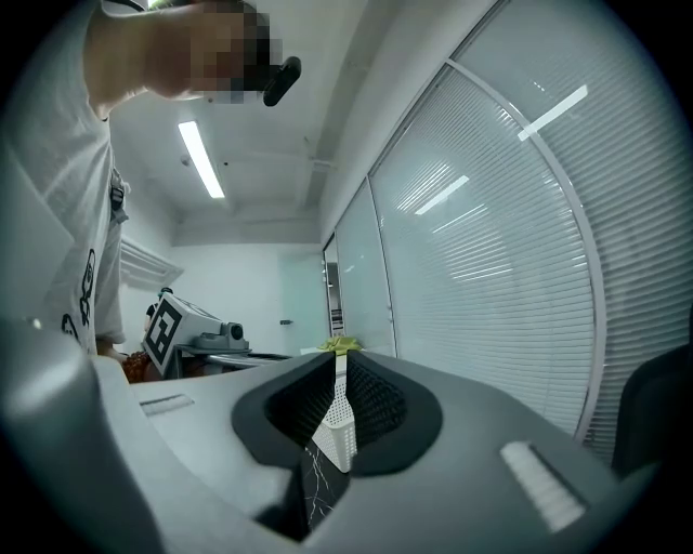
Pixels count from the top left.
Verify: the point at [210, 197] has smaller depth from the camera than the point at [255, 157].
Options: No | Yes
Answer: No
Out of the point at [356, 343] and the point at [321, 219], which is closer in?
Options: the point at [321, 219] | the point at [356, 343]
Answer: the point at [356, 343]
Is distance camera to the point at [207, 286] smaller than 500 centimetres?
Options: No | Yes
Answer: Yes
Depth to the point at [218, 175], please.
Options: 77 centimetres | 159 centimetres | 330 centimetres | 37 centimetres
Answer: 159 centimetres
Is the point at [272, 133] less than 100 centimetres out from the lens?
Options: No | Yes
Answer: No
